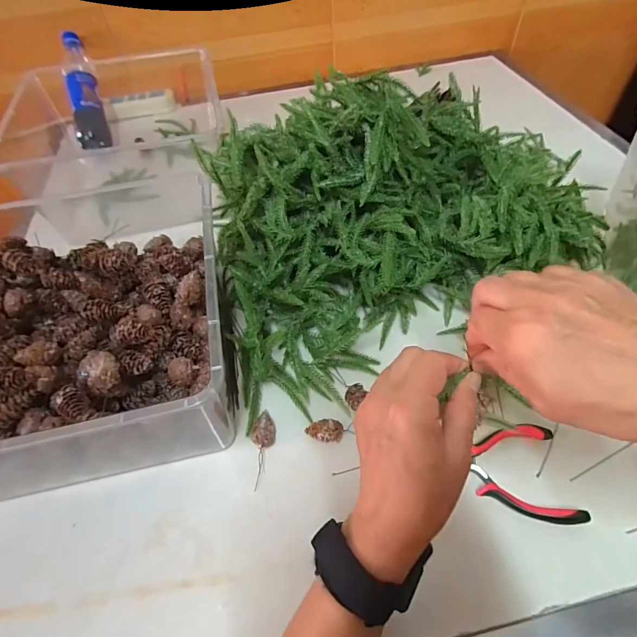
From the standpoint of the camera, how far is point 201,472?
1.265 ft

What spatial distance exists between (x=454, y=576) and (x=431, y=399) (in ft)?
0.62

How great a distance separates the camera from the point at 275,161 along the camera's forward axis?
1.508 ft

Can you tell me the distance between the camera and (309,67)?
0.89 metres

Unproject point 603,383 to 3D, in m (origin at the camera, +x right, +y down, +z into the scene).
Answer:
(0.135, 0.031, 0.187)

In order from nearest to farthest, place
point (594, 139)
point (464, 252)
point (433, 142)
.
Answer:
point (464, 252) < point (433, 142) < point (594, 139)

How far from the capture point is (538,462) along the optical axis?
372 mm

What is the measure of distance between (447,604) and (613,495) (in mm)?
176

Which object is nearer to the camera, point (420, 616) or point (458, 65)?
point (420, 616)

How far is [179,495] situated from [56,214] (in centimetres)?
45.2

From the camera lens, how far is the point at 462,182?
0.52 meters

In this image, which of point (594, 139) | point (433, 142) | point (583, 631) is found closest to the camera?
point (583, 631)

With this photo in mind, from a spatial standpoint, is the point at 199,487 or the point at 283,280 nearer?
the point at 199,487

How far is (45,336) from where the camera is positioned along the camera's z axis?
1.223ft

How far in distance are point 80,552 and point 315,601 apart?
237 mm

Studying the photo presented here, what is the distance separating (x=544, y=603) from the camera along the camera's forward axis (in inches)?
11.97

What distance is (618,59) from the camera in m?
1.01

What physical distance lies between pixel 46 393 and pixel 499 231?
47.9cm

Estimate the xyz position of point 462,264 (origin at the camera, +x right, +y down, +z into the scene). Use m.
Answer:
(0.171, -0.064, 0.468)

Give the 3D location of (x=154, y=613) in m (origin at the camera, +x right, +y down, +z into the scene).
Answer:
(-0.134, 0.241, 0.322)

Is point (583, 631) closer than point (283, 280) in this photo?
Yes

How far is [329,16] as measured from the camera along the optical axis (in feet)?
2.76

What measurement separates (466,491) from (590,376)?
8.50 inches
